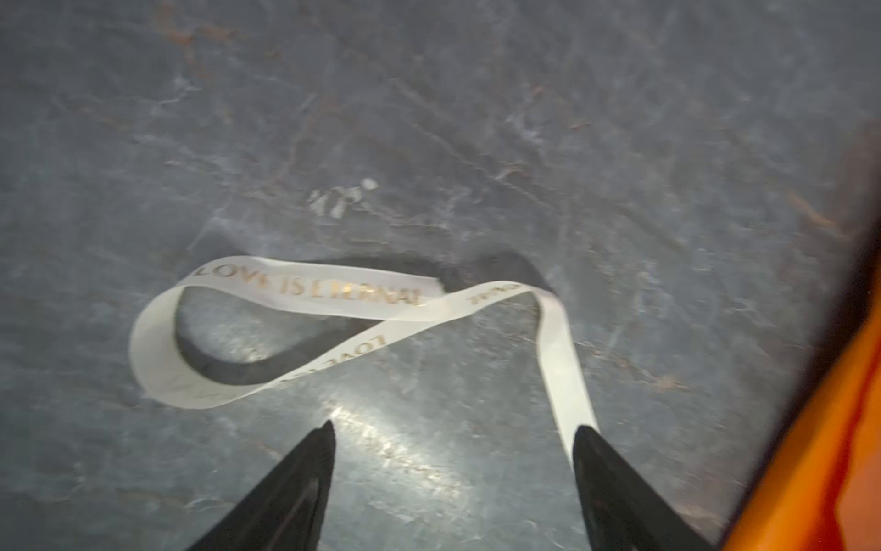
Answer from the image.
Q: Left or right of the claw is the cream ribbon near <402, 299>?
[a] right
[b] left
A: [b]
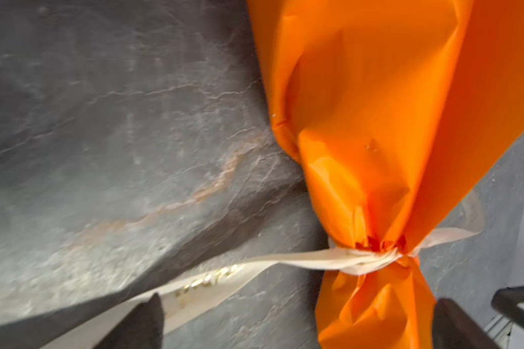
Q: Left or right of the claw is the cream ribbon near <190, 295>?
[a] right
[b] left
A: [b]
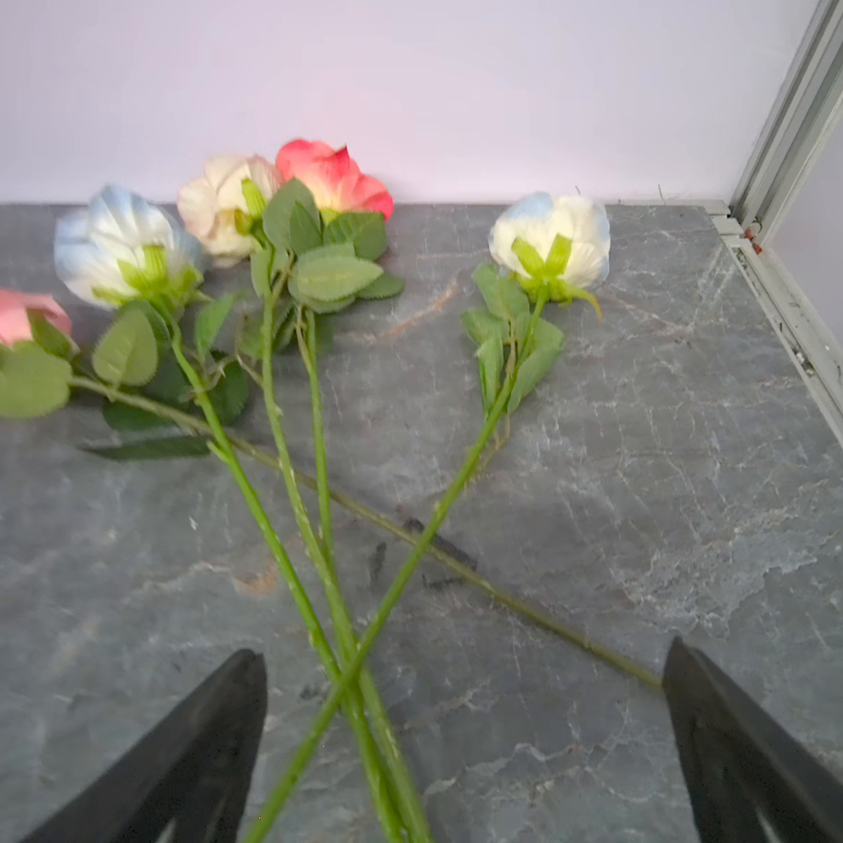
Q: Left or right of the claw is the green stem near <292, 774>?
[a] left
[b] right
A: [a]
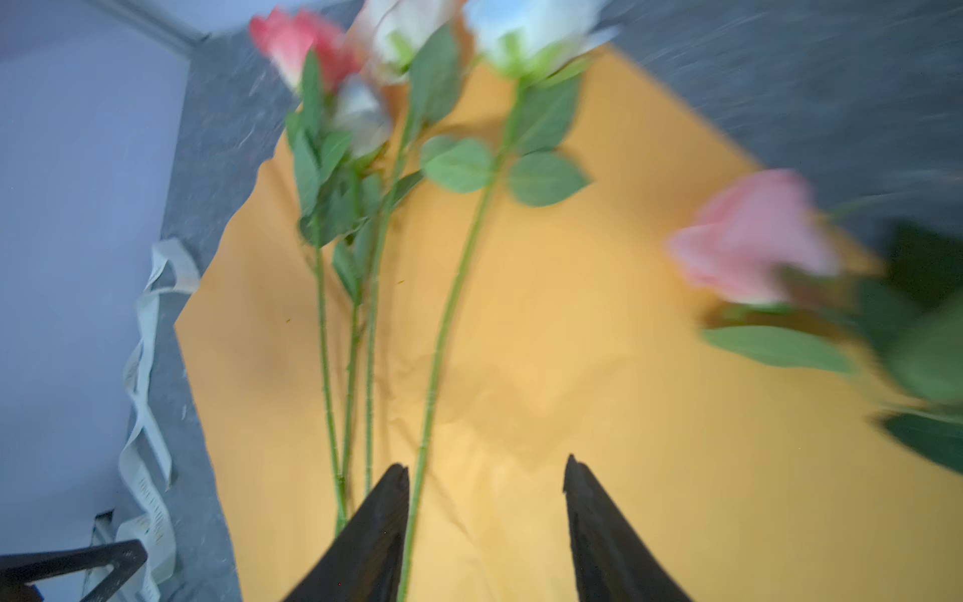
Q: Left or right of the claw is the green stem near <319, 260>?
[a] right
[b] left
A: [b]
